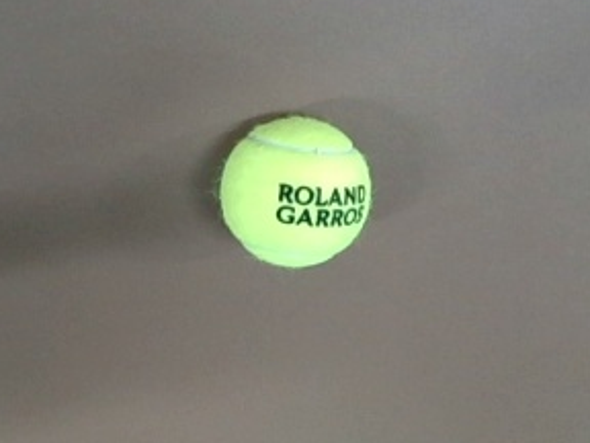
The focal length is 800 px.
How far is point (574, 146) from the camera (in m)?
0.388
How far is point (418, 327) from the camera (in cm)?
44.0
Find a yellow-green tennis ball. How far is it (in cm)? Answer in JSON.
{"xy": [298, 191], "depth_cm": 33.2}
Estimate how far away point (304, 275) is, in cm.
42.2
